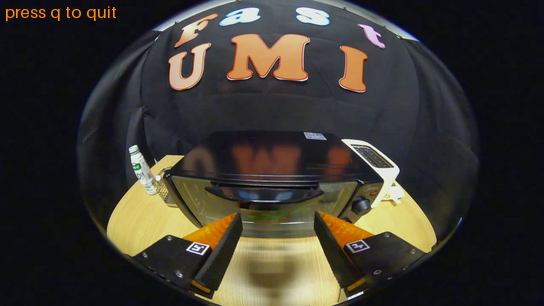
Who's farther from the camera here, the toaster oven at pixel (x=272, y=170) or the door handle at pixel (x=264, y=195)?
the toaster oven
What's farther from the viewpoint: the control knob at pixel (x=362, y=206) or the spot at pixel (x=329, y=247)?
the control knob at pixel (x=362, y=206)
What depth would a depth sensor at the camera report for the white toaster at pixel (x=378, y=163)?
0.262 m
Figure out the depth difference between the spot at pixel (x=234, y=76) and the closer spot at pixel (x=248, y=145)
0.240 m
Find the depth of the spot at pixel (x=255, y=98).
0.533 m
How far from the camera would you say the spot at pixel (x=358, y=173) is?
0.168 m
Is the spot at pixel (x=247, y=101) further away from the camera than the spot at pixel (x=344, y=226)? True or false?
true
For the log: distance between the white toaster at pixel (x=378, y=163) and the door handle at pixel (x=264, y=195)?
0.281 m
